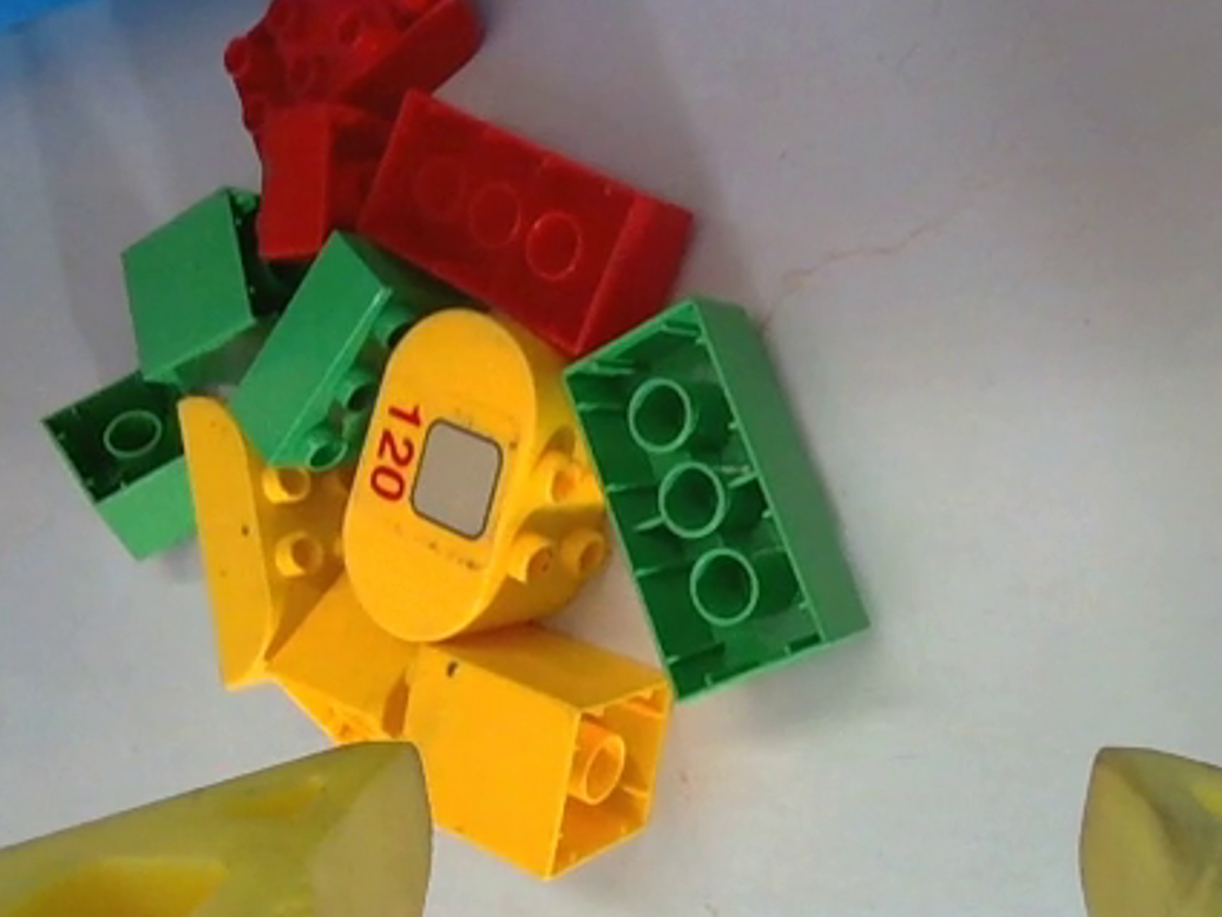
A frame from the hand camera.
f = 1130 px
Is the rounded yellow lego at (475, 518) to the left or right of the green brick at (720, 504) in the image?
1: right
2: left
2
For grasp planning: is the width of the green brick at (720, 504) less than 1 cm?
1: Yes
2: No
2
